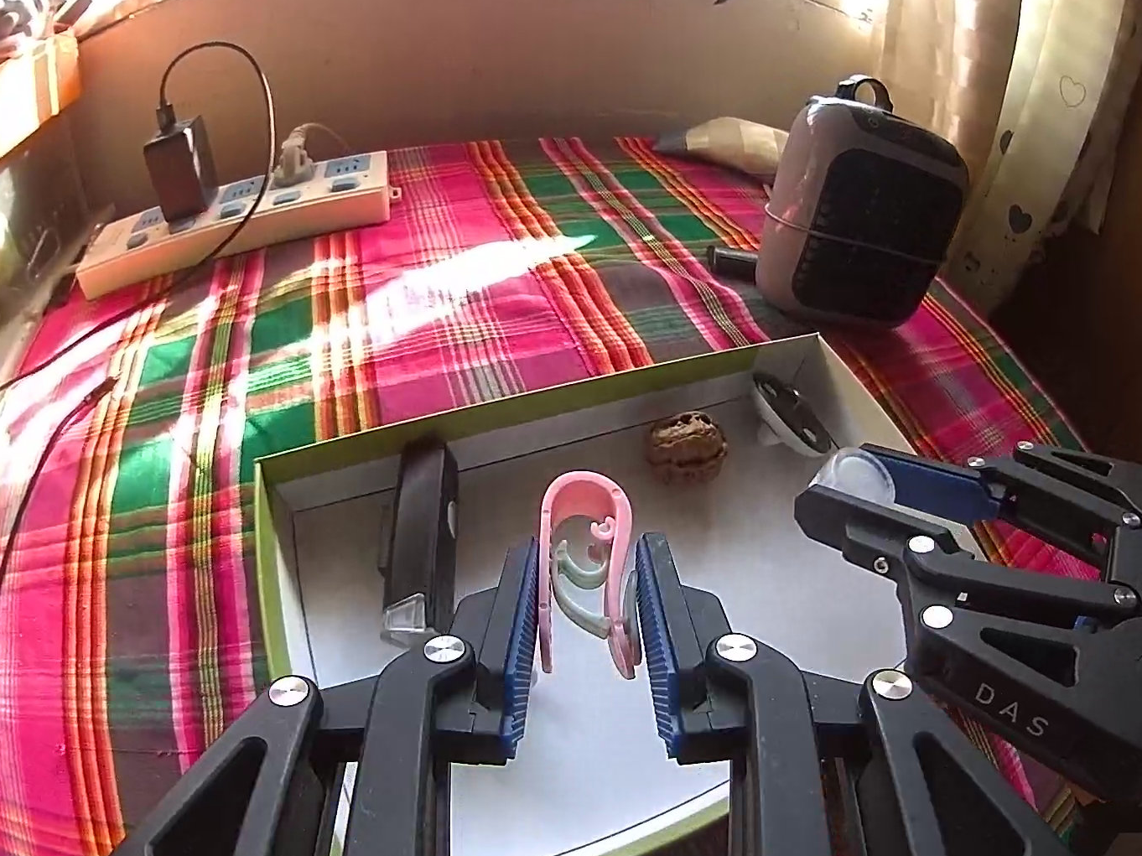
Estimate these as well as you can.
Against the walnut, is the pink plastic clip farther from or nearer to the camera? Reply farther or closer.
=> closer
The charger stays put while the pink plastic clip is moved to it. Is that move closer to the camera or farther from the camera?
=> farther
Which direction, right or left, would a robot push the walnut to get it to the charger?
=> left
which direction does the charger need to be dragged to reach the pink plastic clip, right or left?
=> right
